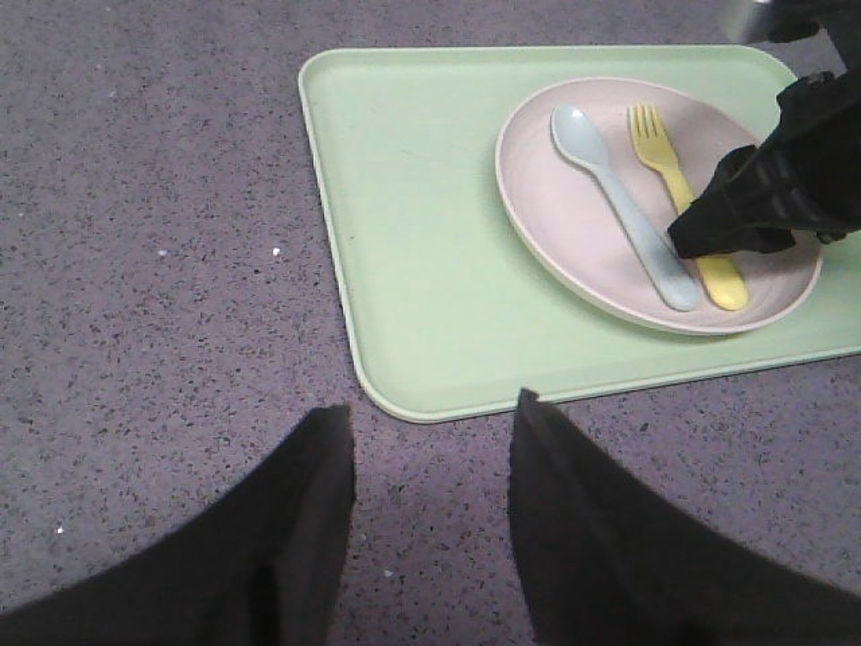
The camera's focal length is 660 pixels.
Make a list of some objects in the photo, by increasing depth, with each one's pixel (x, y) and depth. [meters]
1. light green tray: [448, 314]; 0.351 m
2. light blue spoon: [573, 133]; 0.427 m
3. yellow fork: [651, 143]; 0.440 m

